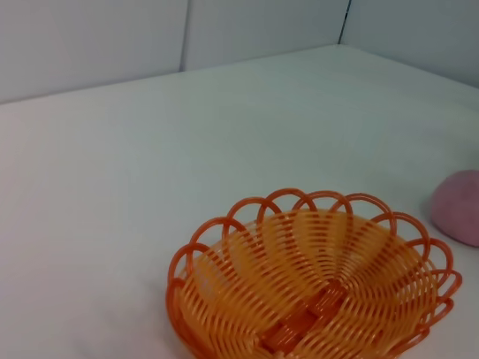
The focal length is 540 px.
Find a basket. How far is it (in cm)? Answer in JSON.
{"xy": [307, 290], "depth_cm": 30.4}
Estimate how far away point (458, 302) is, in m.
0.330
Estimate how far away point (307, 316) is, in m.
0.287
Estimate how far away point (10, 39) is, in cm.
42.9
